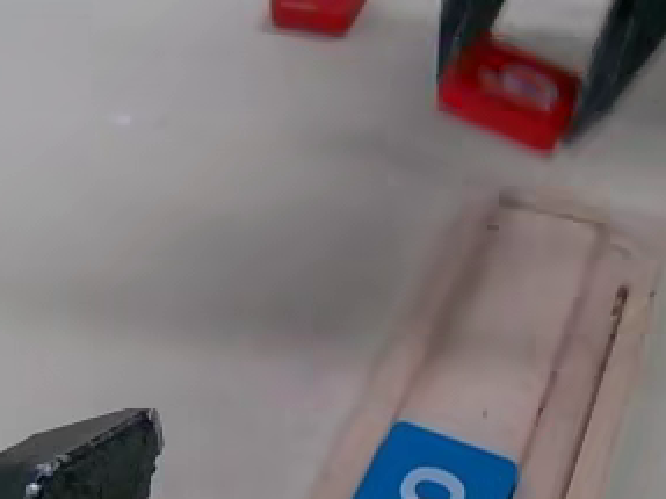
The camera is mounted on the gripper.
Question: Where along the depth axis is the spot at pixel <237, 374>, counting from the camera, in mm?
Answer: Depth: 230 mm.

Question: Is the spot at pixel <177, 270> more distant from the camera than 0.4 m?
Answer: no

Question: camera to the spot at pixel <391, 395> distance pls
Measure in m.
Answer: Looks like 0.224 m.

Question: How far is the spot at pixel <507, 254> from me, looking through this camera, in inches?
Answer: I'd estimate 10.2 in.

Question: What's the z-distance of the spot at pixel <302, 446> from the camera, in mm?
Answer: I'd say 215 mm.

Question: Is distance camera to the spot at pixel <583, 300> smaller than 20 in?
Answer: yes

